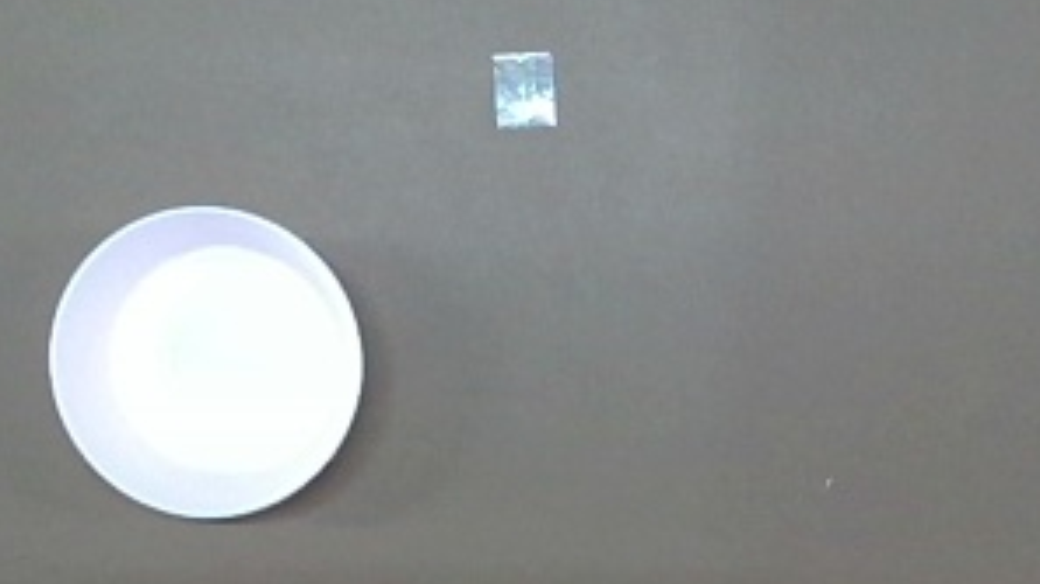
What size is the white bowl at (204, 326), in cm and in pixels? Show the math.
Real span ≈ 12.3 cm
Opposite edges: (50, 361), (362, 361)
Span in pixels = 362 − 50 = 312 px
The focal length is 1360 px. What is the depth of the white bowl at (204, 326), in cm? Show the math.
Distance = focal length × real span ÷ span in pixels = 1360 × 12.3 ÷ 312 = 53.6 cm
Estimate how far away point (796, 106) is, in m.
0.566
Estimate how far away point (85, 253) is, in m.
0.562
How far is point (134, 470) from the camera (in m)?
0.553
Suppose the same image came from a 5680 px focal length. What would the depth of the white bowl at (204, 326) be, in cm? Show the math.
Distance = focal length × real span ÷ span in pixels = 5680 × 12.3 ÷ 312 = 223.9 cm
